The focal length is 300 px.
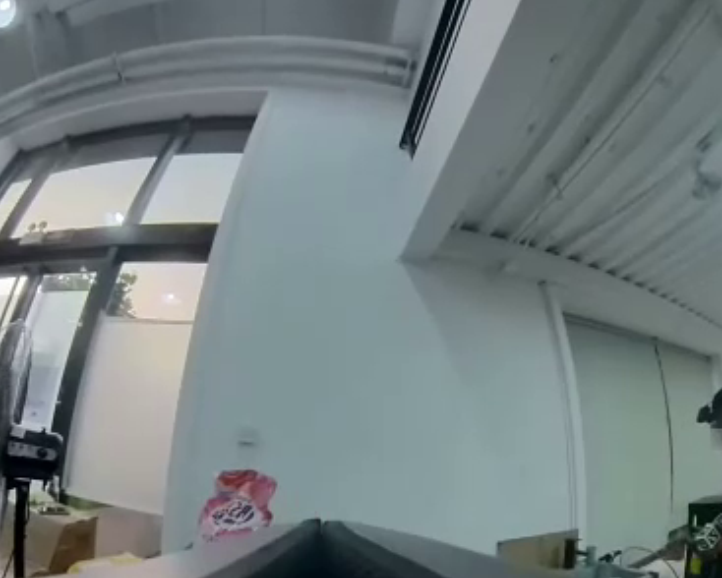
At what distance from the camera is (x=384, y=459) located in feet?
4.368

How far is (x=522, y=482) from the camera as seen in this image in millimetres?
1409

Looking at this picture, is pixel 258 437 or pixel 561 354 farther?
pixel 561 354

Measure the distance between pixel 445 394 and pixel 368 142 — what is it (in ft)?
7.332

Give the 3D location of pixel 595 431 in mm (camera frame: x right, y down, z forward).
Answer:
(1886, 973, 1885)

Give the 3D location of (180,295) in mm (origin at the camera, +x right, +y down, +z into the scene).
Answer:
(-1308, -6, 1969)

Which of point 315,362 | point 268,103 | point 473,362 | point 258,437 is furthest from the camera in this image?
point 268,103

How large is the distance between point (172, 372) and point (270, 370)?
2.560ft

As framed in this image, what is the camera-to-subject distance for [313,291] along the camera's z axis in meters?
1.762

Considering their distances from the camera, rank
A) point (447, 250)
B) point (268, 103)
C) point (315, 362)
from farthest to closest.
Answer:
point (268, 103) > point (447, 250) > point (315, 362)

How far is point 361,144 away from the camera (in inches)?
105.26

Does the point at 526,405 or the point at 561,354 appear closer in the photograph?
the point at 526,405

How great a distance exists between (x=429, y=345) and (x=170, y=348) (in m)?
1.683

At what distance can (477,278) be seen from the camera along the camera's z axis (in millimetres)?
2095

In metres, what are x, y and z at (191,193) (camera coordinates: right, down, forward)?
(-1.503, -0.951, 2.543)

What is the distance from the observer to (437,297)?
192.5cm

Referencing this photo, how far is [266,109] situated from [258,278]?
205.7 cm

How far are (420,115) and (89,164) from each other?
3.493 metres

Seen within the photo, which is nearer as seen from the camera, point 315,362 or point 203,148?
point 315,362

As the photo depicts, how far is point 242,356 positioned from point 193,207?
5.554 feet

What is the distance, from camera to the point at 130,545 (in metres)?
1.020

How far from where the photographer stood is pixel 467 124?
1.276 m

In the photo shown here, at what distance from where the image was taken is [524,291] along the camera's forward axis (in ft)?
7.063
